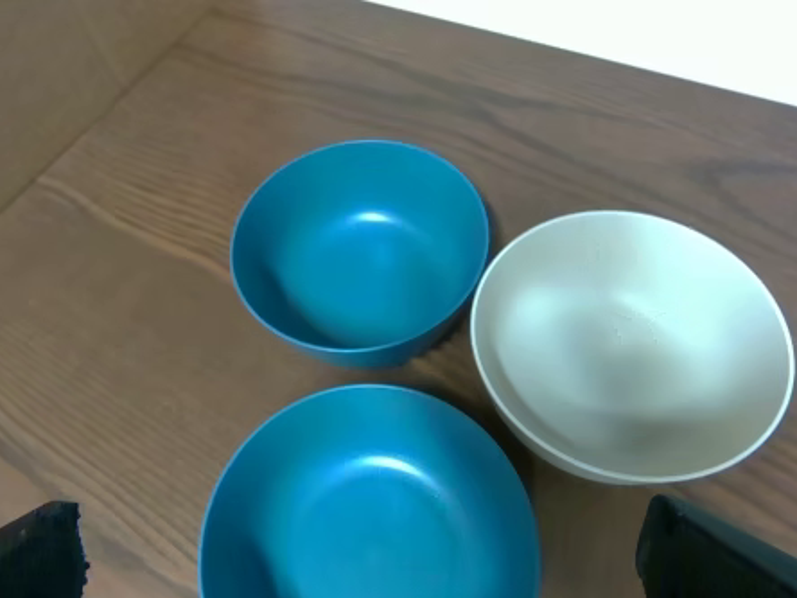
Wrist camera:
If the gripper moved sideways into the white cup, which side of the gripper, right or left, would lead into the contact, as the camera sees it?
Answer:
right
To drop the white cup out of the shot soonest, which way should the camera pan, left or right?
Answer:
left
